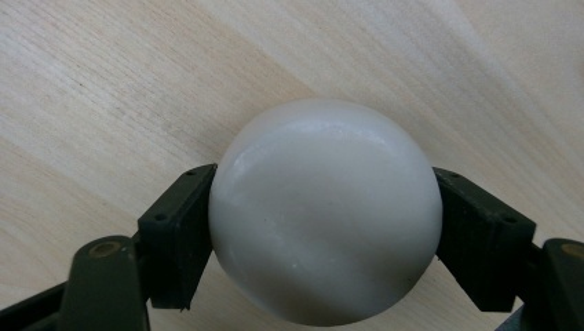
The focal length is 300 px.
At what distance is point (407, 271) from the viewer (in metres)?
0.08

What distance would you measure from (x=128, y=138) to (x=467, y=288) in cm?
12.0

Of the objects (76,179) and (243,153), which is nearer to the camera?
(243,153)

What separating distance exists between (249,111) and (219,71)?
0.02 metres

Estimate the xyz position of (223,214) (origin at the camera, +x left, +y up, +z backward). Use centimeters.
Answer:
(1.8, -1.3, -7.8)

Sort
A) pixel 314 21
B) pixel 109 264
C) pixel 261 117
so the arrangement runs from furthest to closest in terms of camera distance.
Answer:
1. pixel 314 21
2. pixel 261 117
3. pixel 109 264

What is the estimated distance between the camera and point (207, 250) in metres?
0.09

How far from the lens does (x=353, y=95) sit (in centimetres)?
10.8

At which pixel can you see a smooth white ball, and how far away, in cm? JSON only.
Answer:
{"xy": [325, 207], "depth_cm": 7.4}

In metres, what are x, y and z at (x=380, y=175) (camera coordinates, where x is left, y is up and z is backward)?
(-0.022, -0.003, -0.073)

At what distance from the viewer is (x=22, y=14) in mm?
101

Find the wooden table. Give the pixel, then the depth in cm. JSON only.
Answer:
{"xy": [103, 83], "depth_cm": 10.7}

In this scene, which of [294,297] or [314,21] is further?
[314,21]

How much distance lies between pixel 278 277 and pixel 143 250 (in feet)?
0.11

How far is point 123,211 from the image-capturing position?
4.73 inches

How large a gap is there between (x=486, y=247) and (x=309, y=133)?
0.05m

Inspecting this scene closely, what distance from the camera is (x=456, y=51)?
0.341 ft

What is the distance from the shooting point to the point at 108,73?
10.6 centimetres

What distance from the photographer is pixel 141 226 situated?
0.07 metres
